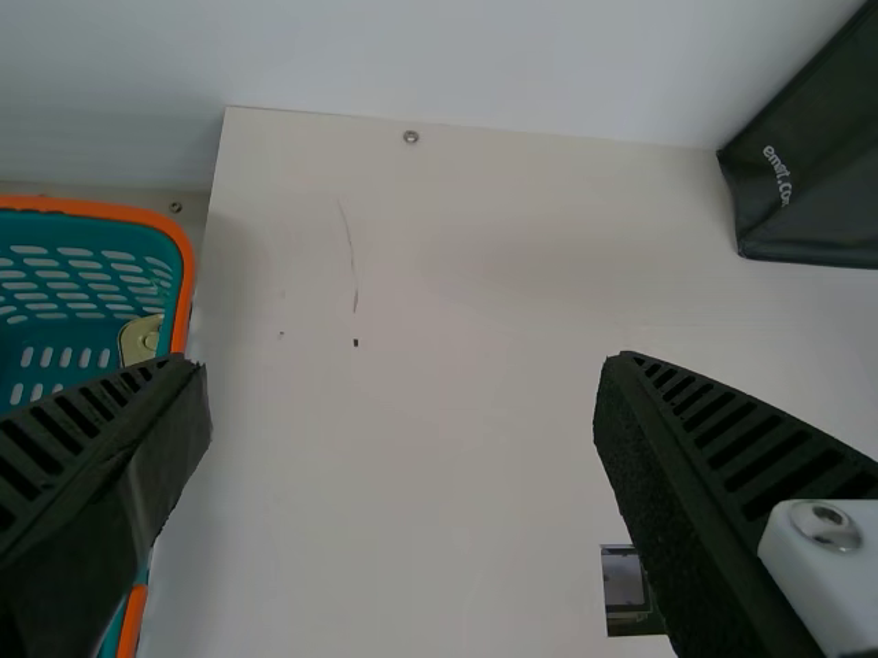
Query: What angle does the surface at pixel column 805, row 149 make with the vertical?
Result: Roughly 4°.
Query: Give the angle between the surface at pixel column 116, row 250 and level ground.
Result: Roughly 82°.
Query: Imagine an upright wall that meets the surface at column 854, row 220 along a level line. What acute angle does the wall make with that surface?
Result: Roughly 4°.
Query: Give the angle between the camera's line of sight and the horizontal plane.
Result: Roughly 68°.
